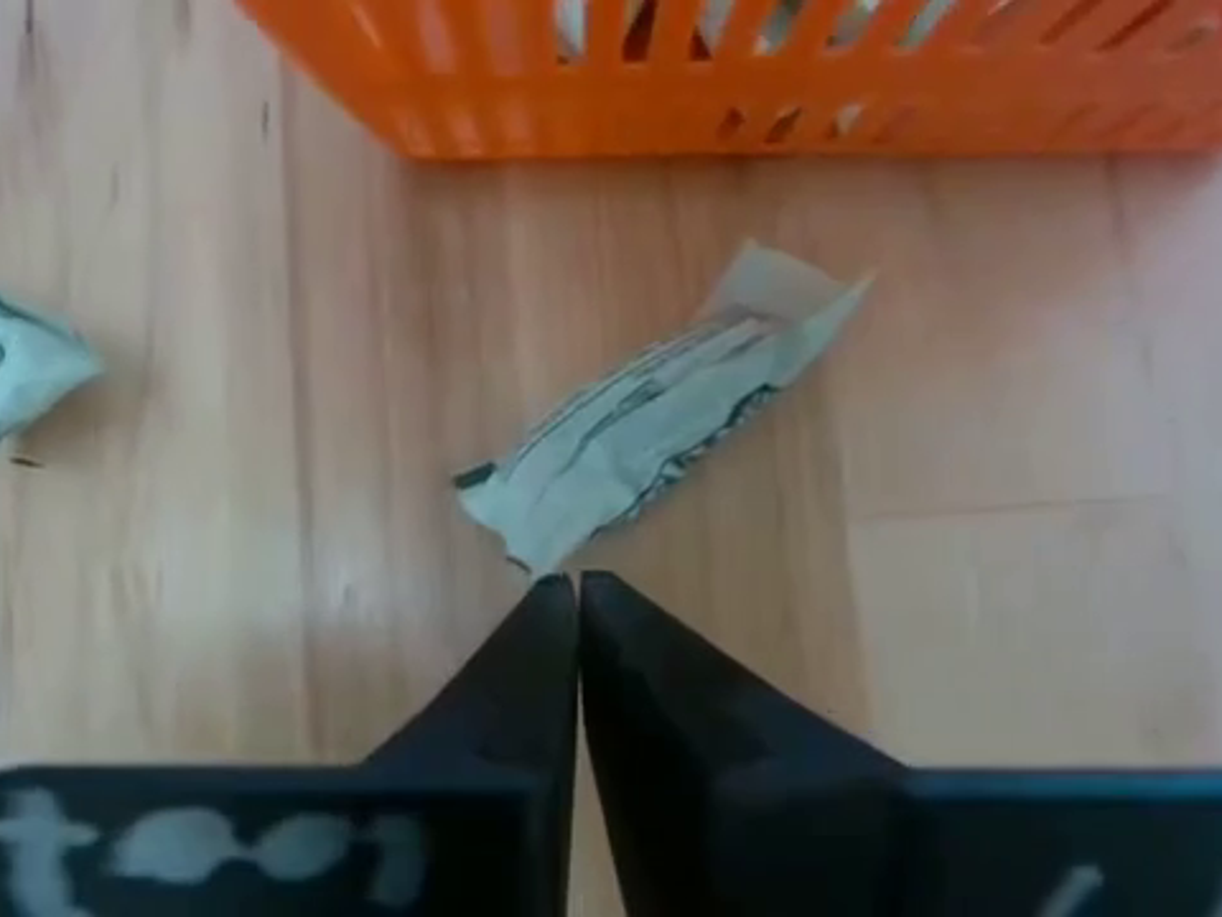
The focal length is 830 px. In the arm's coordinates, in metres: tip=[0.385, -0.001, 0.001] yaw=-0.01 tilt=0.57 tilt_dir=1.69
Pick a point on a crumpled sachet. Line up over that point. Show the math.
Crumpled sachet: at (668, 436)
Where the gripper would land: (583, 612)
Error right in the image ~ 0.012 m
Error up in the image ~ 0.024 m
Image right, in the arm's axes = (cos(yaw), sin(yaw)) = (cos(-0.01), sin(-0.01)) = (1.000, -0.010)
Image up, in the arm's axes = (-sin(yaw), cos(yaw)) = (0.010, 1.000)
Move = error right * image right + error up * image up = 0.012 * (1.000, -0.010) + 0.024 * (0.010, 1.000) = (0.012, 0.024) m
Target = tip + move = (0.385, -0.001) + (0.012, 0.024) = (0.397, 0.023) m
Distance to move = sqrt(0.012**2 + 0.024**2) = 0.027 m
Lined up before the move (within 0.02 m)? 0.027 >= 0.02, so no
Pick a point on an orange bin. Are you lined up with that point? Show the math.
Orange bin: at (1215, 103)
Where the gripper would land: (583, 612)
Error right in the image ~ 0.076 m
Error up in the image ~ 0.059 m
Image right, in the arm's axes = (cos(yaw), sin(yaw)) = (cos(-0.01), sin(-0.01)) = (1.000, -0.010)
Image up, in the arm's axes = (-sin(yaw), cos(yaw)) = (0.010, 1.000)
Move = error right * image right + error up * image up = 0.076 * (1.000, -0.010) + 0.059 * (0.010, 1.000) = (0.077, 0.058) m
Target = tip + move = (0.385, -0.001) + (0.077, 0.058) = (0.462, 0.057) m
Distance to move = sqrt(0.077**2 + 0.058**2) = 0.096 m
Lined up (within 0.02 m)? 0.096 >= 0.02, so no
